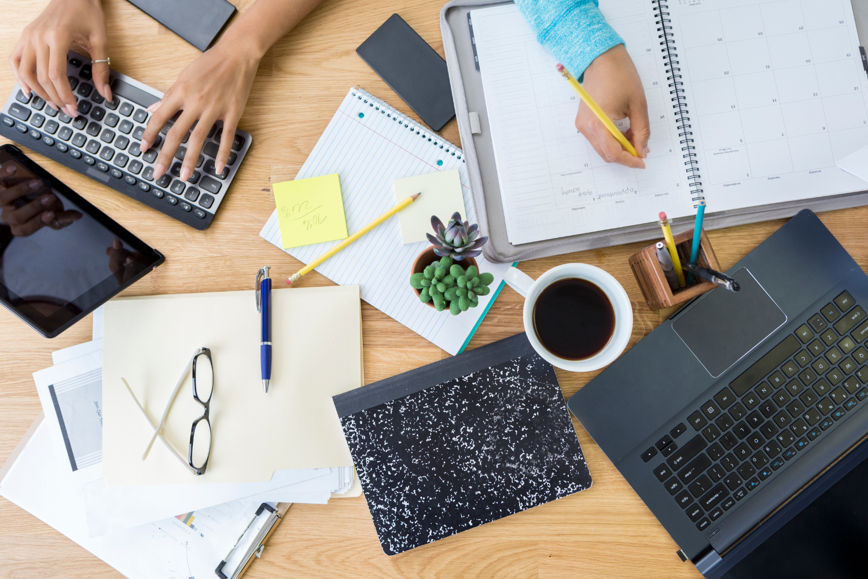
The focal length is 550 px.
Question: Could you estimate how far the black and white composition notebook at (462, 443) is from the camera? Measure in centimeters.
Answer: 60.5

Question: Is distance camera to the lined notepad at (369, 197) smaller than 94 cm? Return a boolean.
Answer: True

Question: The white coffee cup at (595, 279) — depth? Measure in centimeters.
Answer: 55.6

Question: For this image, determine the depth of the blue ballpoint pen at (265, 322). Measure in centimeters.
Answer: 60.3

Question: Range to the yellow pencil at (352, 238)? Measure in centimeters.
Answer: 61.6

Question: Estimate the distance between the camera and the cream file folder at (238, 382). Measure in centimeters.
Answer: 61.3

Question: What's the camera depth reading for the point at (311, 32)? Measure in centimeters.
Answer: 64.6

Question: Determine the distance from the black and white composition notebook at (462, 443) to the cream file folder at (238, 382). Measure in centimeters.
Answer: 25.9

